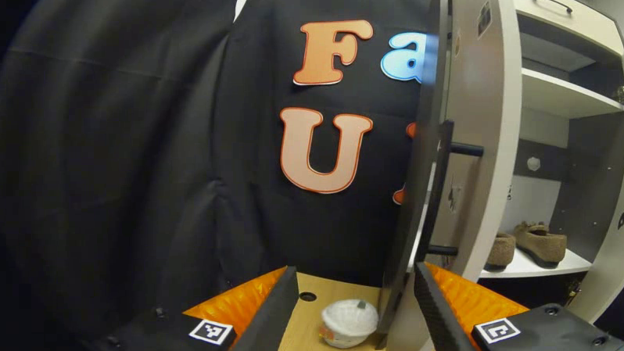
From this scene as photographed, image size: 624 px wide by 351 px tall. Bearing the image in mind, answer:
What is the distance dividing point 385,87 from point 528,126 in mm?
512

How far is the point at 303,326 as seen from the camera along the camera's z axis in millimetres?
661

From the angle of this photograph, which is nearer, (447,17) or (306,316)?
(447,17)

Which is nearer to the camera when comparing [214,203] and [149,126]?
[149,126]

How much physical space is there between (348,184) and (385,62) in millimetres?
487

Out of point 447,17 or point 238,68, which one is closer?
point 447,17

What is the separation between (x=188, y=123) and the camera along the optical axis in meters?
0.76

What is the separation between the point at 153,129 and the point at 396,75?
2.640ft

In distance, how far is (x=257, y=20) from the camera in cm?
81.1

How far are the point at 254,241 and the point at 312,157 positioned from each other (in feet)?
1.53

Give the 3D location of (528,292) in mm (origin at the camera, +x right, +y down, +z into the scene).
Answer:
(701, 493, 519)

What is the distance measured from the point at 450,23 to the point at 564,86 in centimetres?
35.8

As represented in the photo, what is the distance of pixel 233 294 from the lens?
0.11 m

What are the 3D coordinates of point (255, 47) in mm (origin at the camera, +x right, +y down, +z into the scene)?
(-238, -541, 823)

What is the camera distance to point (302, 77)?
812 millimetres

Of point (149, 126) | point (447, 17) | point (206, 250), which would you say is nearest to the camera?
point (447, 17)

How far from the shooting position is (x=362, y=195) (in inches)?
32.64

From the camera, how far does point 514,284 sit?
54.3 cm

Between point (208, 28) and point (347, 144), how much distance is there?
711mm

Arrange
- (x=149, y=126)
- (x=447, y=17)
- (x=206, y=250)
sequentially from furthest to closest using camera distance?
(x=206, y=250) > (x=149, y=126) > (x=447, y=17)

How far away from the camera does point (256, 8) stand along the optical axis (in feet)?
2.65

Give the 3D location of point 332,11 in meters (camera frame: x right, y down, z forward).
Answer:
(0.049, -0.707, 0.762)

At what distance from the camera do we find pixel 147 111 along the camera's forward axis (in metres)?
0.59
